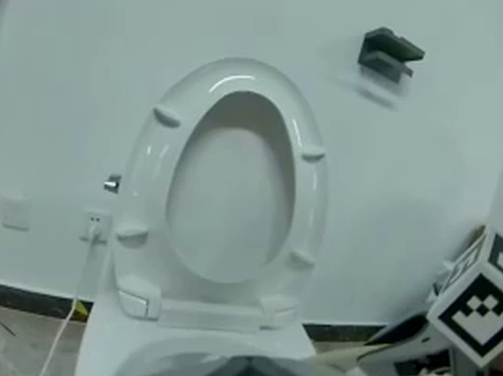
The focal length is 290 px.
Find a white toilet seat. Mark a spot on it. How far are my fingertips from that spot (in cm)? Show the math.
Where the fingertips would meet: pixel (273, 349), depth ≈ 11.0 cm
White toilet seat: pixel (167, 291), depth ≈ 45.3 cm
Ahead = object depth - fingertip depth = 45.3 - 11.0 = 34.3 cm
Right of the fingertips ≈ -14.8 cm
Down from the fingertips ≈ 6.7 cm
Straight-line distance = sqrt(ahead^2 + right^2 + down^2) = sqrt(34.3^2 + (-14.8)^2 + 6.7^2) = 38.0 cm
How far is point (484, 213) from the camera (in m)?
1.139
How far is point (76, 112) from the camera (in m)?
0.661
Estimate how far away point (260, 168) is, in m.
0.516
